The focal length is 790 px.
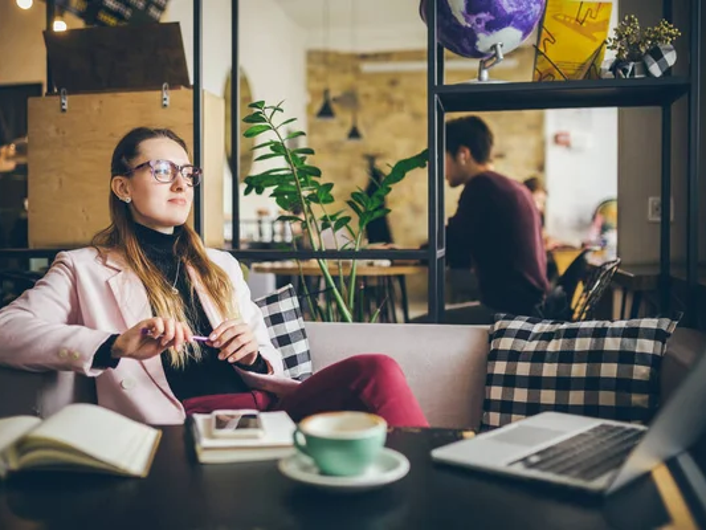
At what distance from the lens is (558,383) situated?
72.9 inches

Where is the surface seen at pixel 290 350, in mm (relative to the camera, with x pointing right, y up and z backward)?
(-163, -224, -2072)

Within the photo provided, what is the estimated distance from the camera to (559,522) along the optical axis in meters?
0.87

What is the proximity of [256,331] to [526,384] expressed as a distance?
66 cm

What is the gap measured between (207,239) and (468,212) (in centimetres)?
125

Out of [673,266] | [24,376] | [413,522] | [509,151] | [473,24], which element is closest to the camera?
[413,522]

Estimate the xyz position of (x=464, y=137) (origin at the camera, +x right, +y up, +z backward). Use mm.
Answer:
(503, 578, -3590)

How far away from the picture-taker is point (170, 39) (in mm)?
2632

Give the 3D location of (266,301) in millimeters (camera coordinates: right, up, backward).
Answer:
(-237, -100, -2175)

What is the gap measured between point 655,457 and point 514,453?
0.59ft

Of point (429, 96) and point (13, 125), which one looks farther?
point (13, 125)

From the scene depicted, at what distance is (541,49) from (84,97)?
1.48 m

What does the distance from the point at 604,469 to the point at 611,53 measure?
2.92 m

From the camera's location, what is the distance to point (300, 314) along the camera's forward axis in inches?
84.5

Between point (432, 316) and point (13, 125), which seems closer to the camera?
point (432, 316)

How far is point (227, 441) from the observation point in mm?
1107

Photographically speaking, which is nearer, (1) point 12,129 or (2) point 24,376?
(2) point 24,376

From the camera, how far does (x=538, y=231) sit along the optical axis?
11.2 feet

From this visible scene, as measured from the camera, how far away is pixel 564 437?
1.13m

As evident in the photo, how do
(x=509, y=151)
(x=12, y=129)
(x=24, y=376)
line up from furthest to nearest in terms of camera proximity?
(x=509, y=151) → (x=12, y=129) → (x=24, y=376)

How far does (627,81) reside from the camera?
211cm

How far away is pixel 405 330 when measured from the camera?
6.69ft

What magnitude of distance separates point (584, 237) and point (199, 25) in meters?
7.76
